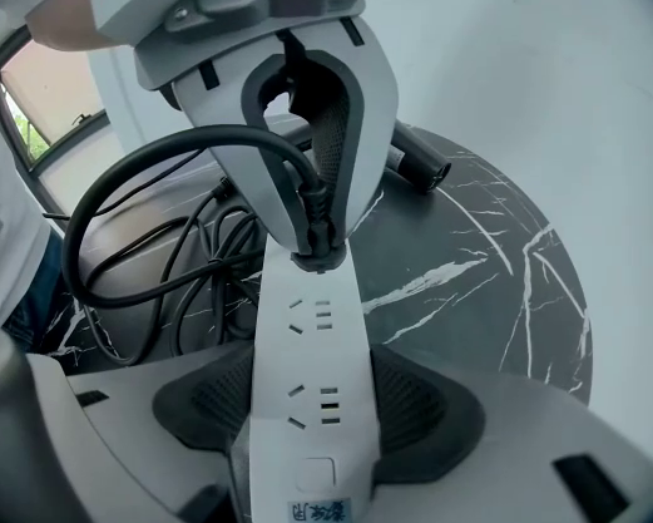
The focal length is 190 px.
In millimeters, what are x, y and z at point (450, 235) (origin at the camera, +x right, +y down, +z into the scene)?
(123, -24, 167)

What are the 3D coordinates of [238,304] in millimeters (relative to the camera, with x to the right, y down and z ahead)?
(-62, 31, 125)

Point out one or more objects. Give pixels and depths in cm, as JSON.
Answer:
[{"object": "strip", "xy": [307, 389], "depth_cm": 7.8}]

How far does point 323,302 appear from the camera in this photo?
0.102m

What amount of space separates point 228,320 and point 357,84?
15.2 cm

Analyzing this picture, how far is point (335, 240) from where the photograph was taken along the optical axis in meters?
0.097

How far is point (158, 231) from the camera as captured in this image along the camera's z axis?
0.540 ft

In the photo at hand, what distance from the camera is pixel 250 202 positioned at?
78 millimetres

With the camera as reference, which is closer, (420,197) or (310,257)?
(310,257)

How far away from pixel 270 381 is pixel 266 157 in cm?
10.1

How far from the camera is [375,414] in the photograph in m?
0.070

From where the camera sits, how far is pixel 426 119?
36.9cm

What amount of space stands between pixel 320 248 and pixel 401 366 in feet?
0.218

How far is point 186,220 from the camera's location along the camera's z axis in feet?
0.565

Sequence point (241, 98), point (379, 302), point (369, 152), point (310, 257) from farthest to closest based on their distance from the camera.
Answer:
point (379, 302)
point (310, 257)
point (369, 152)
point (241, 98)

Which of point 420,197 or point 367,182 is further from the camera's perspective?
point 420,197

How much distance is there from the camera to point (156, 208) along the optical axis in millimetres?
191

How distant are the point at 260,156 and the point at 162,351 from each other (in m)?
0.144
